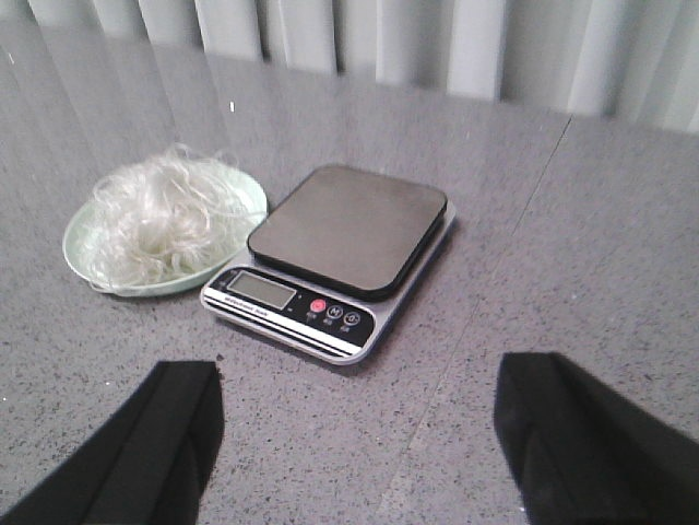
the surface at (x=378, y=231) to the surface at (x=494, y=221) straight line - 128 mm
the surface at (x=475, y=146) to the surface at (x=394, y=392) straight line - 346 mm
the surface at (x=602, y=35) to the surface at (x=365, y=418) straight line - 499 mm
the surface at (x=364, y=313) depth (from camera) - 398 mm
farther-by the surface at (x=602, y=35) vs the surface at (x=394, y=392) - 226 mm
